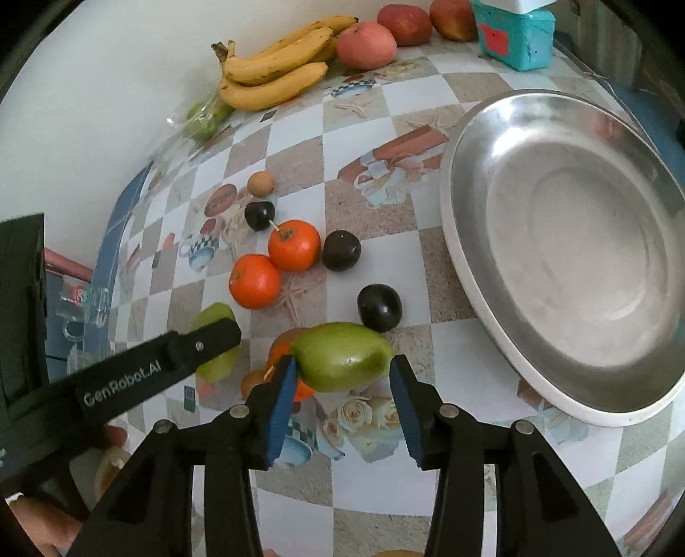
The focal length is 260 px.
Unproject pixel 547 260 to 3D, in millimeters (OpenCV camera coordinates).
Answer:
(129, -21, 126)

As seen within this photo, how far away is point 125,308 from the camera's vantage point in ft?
1.04

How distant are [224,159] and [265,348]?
25.5 centimetres

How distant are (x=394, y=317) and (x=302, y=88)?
304 mm

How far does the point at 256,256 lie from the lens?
176 millimetres

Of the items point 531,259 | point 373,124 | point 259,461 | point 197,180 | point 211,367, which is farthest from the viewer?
point 197,180

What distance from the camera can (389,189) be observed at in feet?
0.59

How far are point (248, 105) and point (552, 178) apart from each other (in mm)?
362

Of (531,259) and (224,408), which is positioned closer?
(531,259)

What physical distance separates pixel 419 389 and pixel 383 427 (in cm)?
7.0

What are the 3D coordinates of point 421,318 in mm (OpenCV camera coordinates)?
(48, 15, 151)

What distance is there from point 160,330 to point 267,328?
16.9 cm

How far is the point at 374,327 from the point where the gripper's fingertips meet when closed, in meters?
0.03

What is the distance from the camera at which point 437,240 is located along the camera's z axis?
0.16 meters

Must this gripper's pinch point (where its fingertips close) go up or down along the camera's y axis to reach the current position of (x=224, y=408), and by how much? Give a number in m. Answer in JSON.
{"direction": "down", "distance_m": 0.060}

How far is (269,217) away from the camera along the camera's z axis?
0.21 metres

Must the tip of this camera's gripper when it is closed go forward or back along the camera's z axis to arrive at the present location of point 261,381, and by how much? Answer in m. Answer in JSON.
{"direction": "forward", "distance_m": 0.030}

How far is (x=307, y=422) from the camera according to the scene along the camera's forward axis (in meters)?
0.16

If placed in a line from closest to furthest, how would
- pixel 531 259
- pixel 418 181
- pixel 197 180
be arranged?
pixel 531 259 → pixel 418 181 → pixel 197 180

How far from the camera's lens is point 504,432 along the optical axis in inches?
2.63

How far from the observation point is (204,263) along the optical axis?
245mm

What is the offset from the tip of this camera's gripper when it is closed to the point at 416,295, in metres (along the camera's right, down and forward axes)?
(0.045, -0.036, 0.027)

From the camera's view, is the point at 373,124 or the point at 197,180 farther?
the point at 197,180

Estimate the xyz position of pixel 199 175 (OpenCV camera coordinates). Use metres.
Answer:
(-0.198, -0.166, 0.302)

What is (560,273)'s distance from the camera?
121 millimetres

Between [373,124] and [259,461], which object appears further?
[373,124]

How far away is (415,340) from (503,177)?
0.429ft
